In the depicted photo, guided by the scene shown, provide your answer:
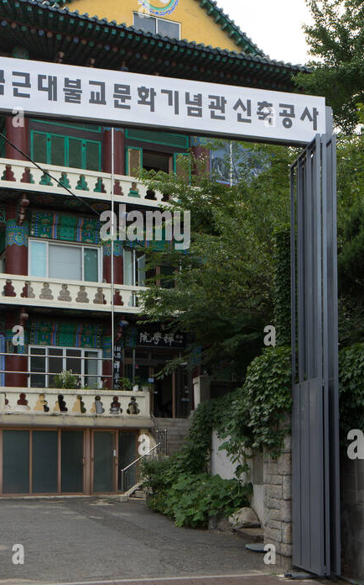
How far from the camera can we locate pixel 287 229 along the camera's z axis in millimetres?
12521

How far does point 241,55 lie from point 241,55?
9cm

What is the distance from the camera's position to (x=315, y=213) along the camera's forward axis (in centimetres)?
1076

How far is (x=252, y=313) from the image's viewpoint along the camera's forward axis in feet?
54.5

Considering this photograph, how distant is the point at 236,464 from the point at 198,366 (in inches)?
416

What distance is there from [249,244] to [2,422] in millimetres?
10938

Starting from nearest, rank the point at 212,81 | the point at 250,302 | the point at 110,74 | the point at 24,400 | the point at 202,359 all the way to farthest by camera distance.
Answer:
the point at 110,74 → the point at 250,302 → the point at 202,359 → the point at 24,400 → the point at 212,81

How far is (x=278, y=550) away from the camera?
11514mm

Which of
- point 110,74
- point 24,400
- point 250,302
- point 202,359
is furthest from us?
point 24,400

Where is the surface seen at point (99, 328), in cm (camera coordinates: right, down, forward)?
(-265, 114, 2851)

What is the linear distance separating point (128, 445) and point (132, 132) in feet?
33.6

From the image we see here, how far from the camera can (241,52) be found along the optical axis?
102 feet

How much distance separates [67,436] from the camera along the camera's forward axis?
25469mm

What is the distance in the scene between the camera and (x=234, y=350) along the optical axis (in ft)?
55.8

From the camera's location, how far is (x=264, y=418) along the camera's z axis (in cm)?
1142

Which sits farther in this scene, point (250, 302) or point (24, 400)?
point (24, 400)

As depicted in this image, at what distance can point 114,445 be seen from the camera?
26081 millimetres

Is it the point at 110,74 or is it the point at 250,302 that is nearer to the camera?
the point at 110,74

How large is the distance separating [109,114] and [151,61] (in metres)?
18.7

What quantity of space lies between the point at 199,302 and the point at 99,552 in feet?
17.9

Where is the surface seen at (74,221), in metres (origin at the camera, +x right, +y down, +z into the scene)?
(-3.47, -2.28, 28.45)

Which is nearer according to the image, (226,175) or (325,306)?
(325,306)

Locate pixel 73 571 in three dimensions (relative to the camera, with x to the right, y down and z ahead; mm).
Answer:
(-1348, 3450, 11082)
